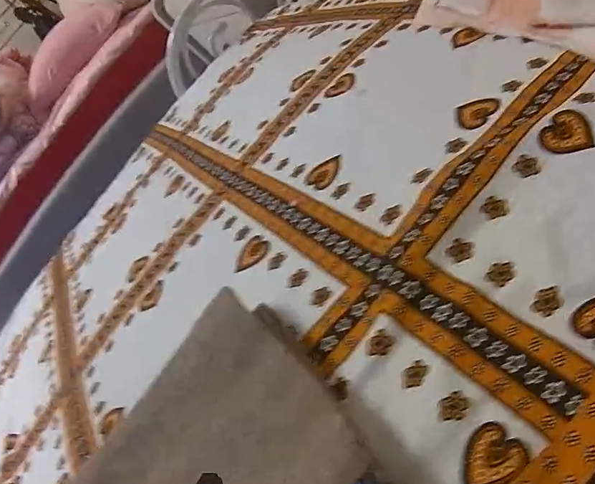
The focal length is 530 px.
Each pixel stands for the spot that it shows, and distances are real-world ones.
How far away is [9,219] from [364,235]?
1091 millimetres

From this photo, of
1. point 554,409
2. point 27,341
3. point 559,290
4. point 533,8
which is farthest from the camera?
point 27,341

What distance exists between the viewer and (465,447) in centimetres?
15.7

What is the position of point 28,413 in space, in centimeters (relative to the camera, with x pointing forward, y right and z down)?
(41.9, -24.3, 14.3)

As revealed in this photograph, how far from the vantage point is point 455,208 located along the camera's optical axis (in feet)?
0.74

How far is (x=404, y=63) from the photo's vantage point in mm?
339

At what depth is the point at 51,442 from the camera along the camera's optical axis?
35.3 centimetres

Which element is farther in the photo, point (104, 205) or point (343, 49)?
point (104, 205)

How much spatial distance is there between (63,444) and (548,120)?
36.3 centimetres

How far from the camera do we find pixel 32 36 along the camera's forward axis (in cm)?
298.5

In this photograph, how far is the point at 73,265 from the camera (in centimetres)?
56.0

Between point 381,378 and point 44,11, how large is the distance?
139.68 inches

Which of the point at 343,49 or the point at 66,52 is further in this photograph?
the point at 66,52

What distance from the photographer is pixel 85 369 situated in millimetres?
380

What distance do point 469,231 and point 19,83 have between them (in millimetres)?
1427

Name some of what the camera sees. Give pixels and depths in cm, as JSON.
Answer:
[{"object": "grey pants", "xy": [230, 423], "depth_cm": 21.8}, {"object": "cover", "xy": [430, 165], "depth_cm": 25.6}]

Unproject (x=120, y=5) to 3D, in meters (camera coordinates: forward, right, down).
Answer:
(1.213, -0.429, -0.617)

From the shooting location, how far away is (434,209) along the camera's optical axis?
0.763 feet
